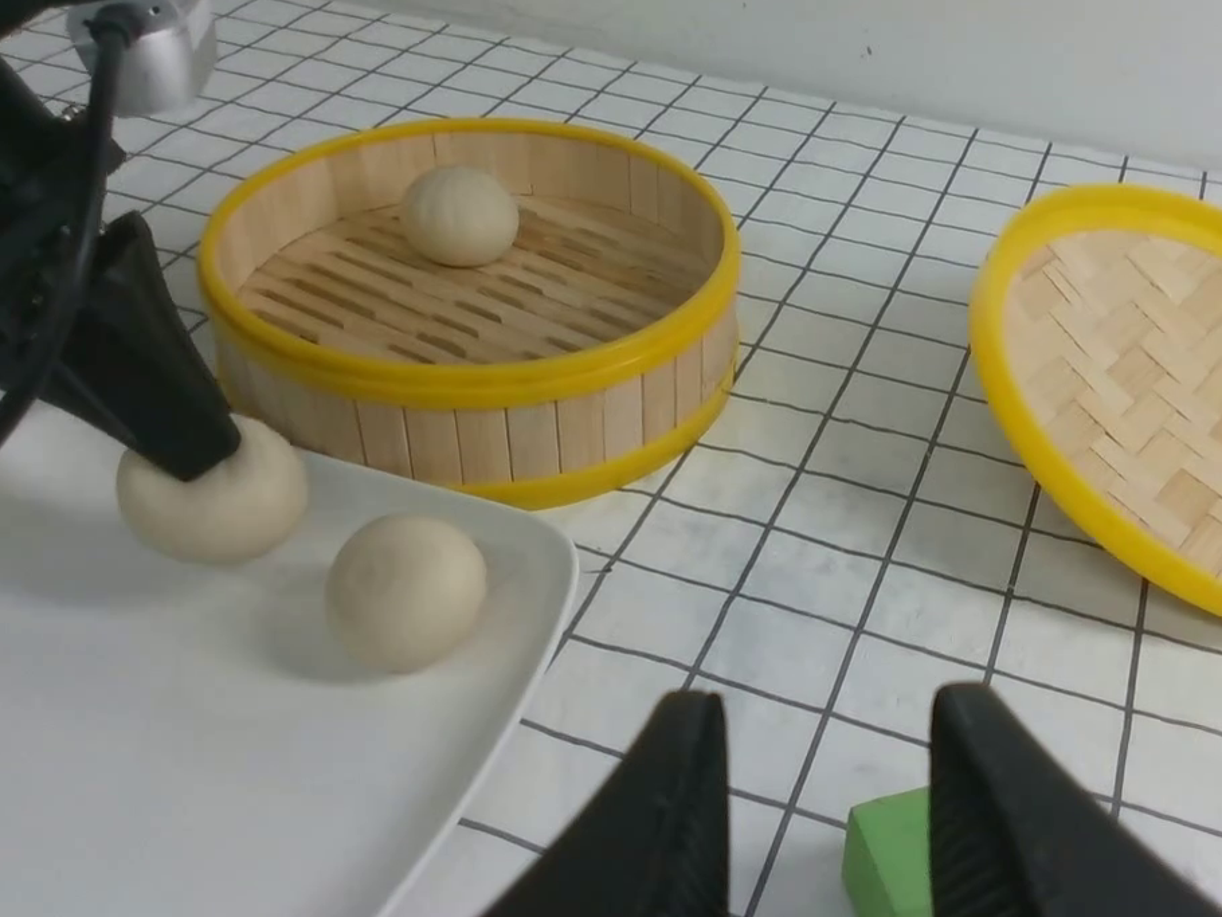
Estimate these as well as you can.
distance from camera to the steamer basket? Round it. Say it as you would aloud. Forty-four centimetres
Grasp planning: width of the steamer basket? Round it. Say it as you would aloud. Twenty centimetres
